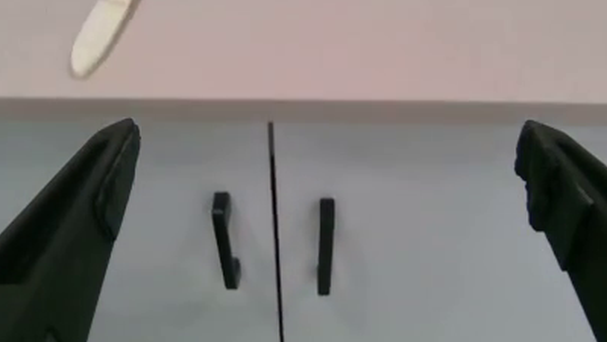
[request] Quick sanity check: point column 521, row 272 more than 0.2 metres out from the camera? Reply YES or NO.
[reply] YES
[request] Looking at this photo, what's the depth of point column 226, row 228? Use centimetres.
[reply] Around 36.4 centimetres.
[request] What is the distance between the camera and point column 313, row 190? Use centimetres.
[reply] The depth is 35.7 centimetres.
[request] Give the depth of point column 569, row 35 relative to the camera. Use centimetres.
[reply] Roughly 37.4 centimetres from the viewpoint.
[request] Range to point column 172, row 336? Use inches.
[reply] Somewhere near 20.3 inches.
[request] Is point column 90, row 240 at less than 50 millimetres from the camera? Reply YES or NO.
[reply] NO
